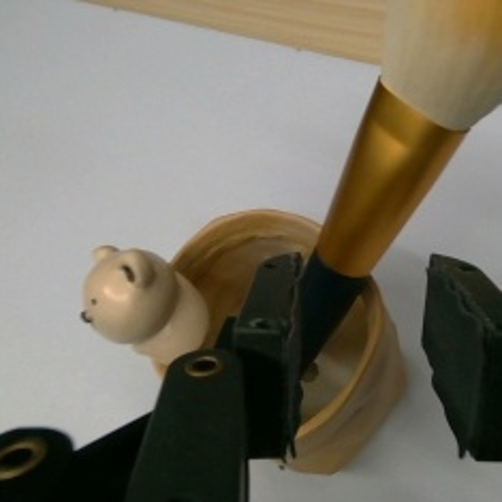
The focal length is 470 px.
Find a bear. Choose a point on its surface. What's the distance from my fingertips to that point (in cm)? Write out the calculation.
Where the fingertips would meet: at (354, 283), depth ≈ 11.2 cm
Bear: at (131, 297), depth ≈ 12.2 cm
Forward = object depth - fingertip depth = 12.2 - 11.2 = 1.0 cm
Right of the fingertips ≈ -5.8 cm
Down from the fingertips ≈ 0.5 cm
Straight-line distance = √(forward² + right² + down²) = √(1.0² + (-5.8)² + 0.5²) = 5.9 cm
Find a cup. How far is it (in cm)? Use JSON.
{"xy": [368, 394], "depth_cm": 13.6}
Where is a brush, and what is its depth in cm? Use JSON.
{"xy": [394, 169], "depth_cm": 10.0}
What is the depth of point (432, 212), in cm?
23.1
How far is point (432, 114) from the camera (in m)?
0.091
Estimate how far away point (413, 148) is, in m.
0.096
